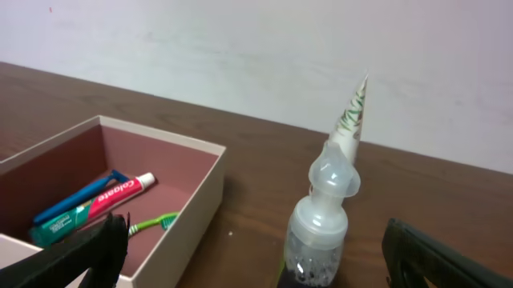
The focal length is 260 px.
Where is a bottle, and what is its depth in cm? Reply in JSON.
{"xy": [317, 223], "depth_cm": 17.8}
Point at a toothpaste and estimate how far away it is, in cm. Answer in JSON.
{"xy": [56, 229], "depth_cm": 28.2}
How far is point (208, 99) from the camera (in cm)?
64.2
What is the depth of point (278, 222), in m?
0.354
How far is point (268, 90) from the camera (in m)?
0.594
